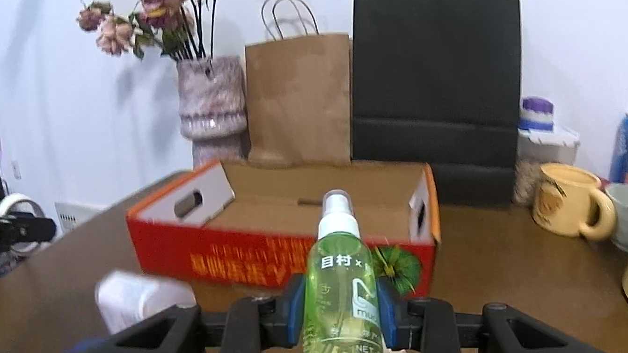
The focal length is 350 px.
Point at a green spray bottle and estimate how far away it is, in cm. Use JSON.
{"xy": [341, 338], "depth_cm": 10.7}
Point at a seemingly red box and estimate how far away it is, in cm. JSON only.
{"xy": [237, 233], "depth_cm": 30.8}
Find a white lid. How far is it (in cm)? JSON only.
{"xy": [563, 136], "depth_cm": 45.1}
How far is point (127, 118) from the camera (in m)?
0.79
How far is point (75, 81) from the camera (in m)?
0.80
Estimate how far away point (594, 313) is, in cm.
26.5
